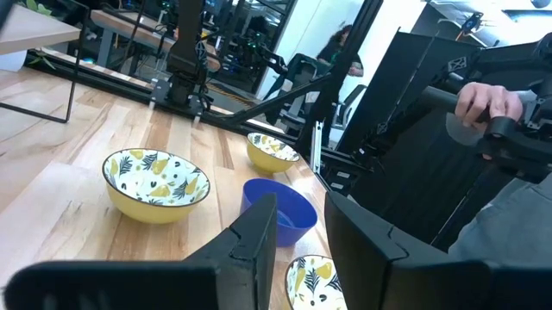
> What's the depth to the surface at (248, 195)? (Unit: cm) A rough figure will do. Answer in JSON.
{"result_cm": 44}
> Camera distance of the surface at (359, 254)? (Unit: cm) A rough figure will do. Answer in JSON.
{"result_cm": 7}
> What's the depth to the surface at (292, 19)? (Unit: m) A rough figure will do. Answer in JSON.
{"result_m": 4.21}
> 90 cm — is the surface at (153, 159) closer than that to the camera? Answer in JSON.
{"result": true}
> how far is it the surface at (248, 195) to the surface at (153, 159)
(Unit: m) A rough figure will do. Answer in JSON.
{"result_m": 0.15}
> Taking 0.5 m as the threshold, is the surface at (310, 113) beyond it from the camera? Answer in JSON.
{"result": true}
